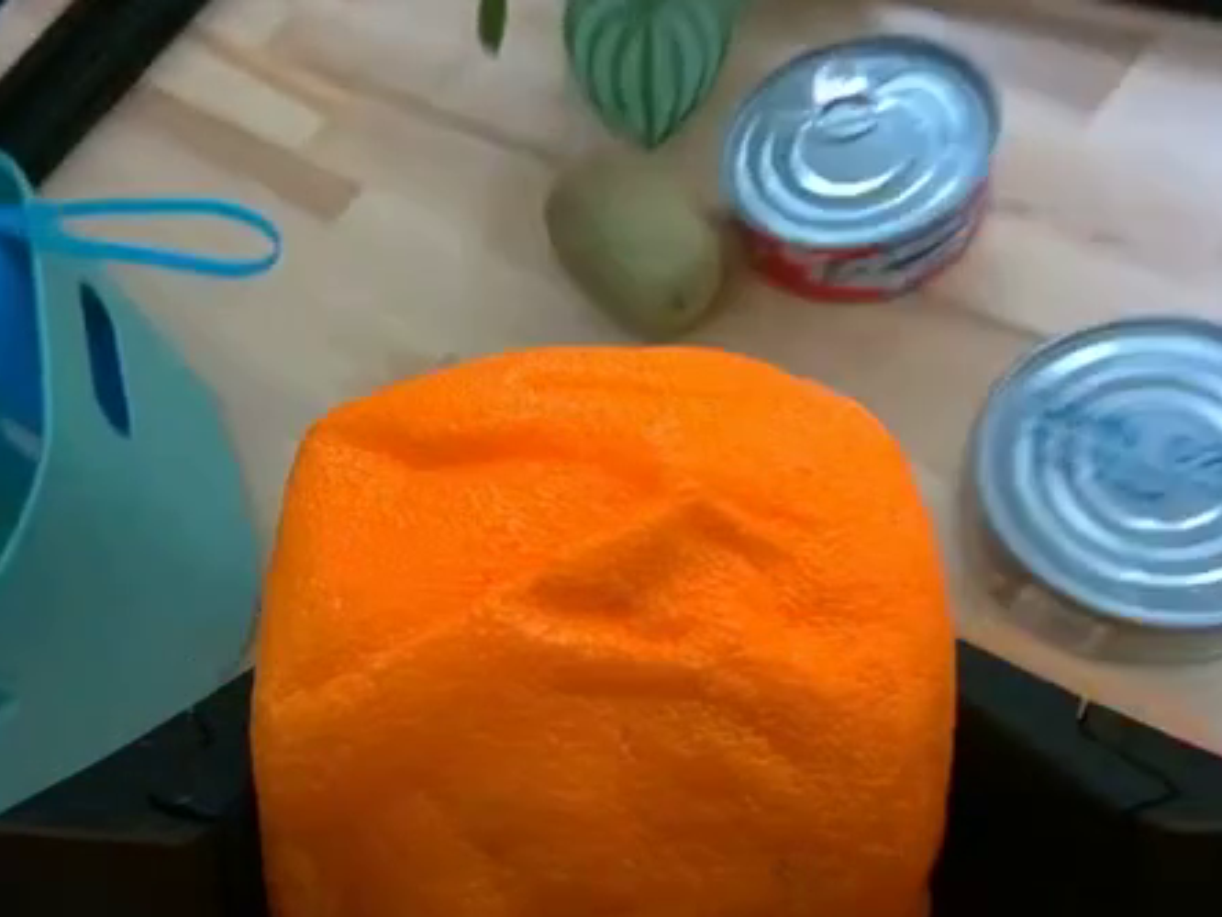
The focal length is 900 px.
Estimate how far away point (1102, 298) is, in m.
0.271
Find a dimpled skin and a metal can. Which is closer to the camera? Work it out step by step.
Dimpled skin: at (606, 687), depth ≈ 6.7 cm
Metal can: at (862, 139), depth ≈ 28.6 cm
Depths: 6.7 < 28.6
Closer: dimpled skin
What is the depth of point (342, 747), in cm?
6.7
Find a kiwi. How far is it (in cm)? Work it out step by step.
Pixel: (631, 232)
Opposite edges: (567, 174), (705, 312)
Size in pixels = sqrt((705 - 567)^2 + (312 - 174)^2) = 195 px
Physical size ≈ 6.6 cm
Depth = focal length * physical size / size in pixels = 900 * 6.6 / 195 = 30.5 cm
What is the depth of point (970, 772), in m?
0.074
